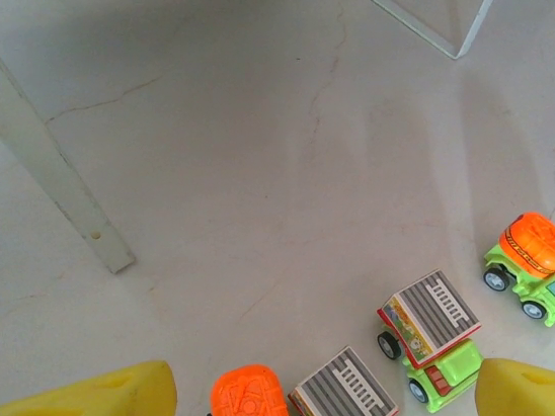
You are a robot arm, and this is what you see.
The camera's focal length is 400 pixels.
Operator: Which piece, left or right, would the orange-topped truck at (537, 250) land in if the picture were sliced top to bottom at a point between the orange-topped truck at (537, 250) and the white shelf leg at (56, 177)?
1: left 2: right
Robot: 2
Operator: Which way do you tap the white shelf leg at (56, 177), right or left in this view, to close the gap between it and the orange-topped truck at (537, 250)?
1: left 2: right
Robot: 2
